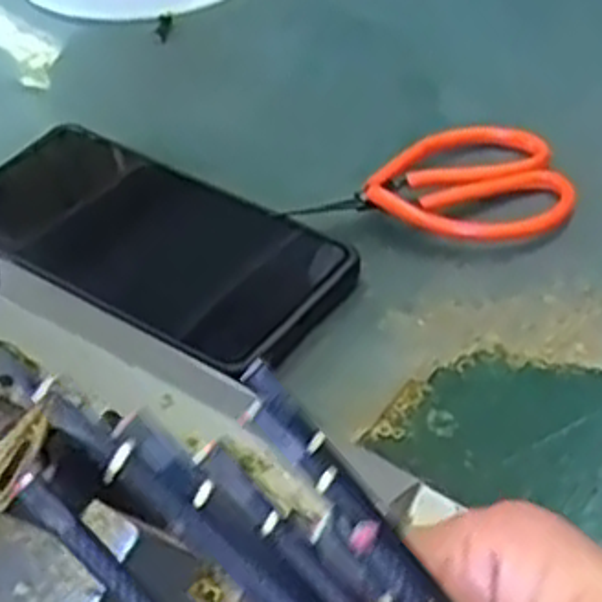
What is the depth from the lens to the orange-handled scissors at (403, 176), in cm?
45.8
